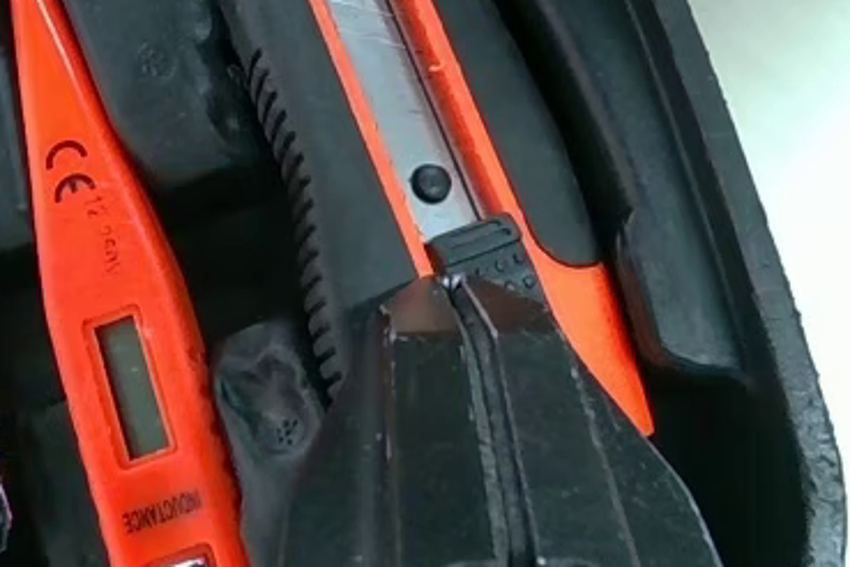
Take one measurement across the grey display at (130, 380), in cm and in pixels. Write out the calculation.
Real size ~ 1.7 cm
Edges: (115, 323), (150, 455)
Apparent size = sqrt((150 - 115)**2 + (455 - 323)**2) = 137 px
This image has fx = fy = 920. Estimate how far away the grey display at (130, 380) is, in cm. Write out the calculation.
Depth = focal length * real size / apparent size = 920 * 1.7 / 137 = 11.4 cm
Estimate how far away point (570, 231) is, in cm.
11.1
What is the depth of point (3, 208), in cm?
12.0
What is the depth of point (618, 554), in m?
0.060
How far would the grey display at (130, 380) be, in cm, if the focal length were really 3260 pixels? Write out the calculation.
Depth = focal length * real size / apparent size = 3260 * 1.7 / 137 = 40.5 cm
